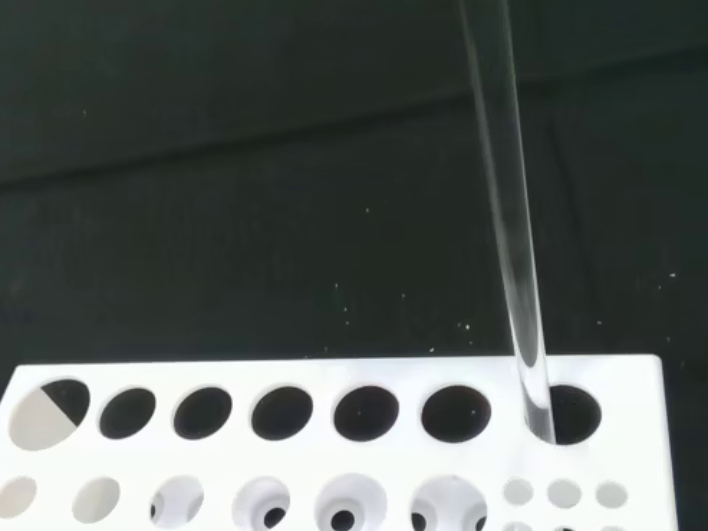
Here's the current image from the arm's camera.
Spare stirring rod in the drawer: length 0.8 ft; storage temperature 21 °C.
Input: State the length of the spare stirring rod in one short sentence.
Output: The spare stirring rod is 0.8 ft long.
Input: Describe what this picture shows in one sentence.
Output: A clear glass or plastic tube leans out of a hole in a white rack with rows of round holes, set against a dark, speckled surface.
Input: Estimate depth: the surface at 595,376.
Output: About 27.1 centimetres
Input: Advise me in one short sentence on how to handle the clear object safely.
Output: Grip it gently and lift it along its own tilt so it doesn't knock against the edge of the hole.
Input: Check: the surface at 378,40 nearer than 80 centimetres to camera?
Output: Yes
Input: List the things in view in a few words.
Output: White rack, clear tube, dark surface.
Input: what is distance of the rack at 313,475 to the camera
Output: About 27.0 centimetres
